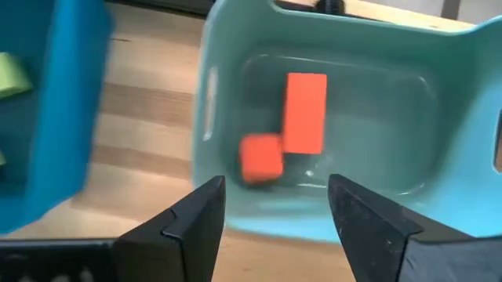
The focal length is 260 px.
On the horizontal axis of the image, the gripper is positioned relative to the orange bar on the left.
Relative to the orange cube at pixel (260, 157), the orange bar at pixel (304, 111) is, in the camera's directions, 3 centimetres right, 3 centimetres up and 0 centimetres back.
